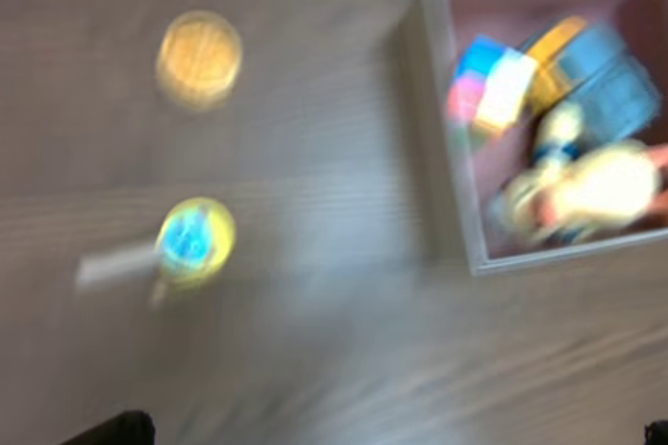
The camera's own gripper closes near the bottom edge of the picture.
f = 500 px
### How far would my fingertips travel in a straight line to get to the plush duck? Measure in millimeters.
302 mm

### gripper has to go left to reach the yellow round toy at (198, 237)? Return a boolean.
True

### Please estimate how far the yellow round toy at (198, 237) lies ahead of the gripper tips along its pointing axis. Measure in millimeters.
242 mm

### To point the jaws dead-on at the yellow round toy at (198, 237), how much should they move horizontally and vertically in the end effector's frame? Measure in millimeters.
Left: 137 mm / down: 64 mm

